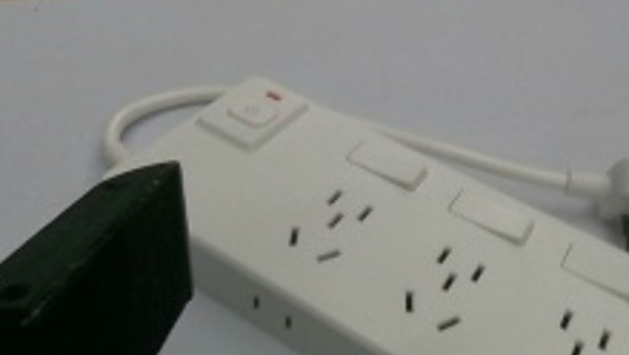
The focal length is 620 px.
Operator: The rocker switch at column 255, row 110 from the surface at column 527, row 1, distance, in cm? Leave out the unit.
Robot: 24.5
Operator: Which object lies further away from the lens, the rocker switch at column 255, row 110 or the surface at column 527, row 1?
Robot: surface at column 527, row 1
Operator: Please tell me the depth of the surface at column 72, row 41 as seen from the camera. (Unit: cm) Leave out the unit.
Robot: 33.0
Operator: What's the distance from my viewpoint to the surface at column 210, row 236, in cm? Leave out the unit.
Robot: 20.9
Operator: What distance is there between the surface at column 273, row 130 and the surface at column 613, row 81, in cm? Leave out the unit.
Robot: 21.4
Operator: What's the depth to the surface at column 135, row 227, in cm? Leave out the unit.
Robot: 8.4
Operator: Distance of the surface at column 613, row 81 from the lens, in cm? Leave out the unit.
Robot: 34.0
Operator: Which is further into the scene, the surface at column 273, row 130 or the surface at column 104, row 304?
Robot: surface at column 273, row 130
